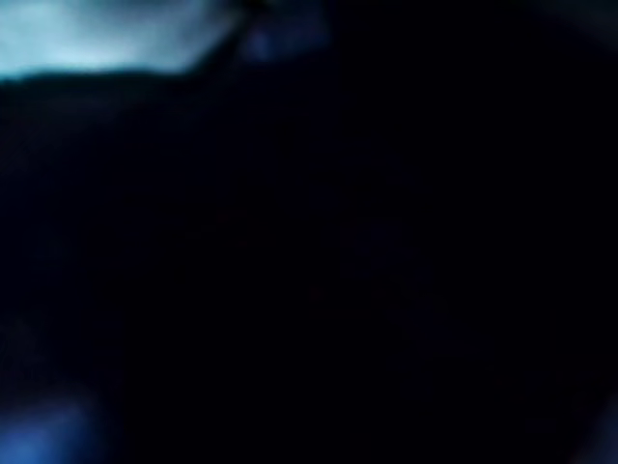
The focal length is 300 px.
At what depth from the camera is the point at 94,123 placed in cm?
6.0

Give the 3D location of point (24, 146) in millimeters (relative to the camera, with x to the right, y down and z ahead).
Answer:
(-53, -20, 60)

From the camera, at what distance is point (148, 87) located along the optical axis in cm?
5.8

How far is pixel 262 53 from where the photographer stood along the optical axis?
0.200 feet

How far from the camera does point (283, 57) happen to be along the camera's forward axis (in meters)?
0.064

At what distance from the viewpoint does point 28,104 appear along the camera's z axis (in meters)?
0.058

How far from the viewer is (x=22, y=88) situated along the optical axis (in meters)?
0.059

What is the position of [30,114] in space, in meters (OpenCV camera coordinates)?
(-0.051, -0.026, 0.059)

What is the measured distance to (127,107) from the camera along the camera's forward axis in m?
0.061

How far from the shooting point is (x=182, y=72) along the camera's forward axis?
5.5 cm

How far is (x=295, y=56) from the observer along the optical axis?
0.212 ft
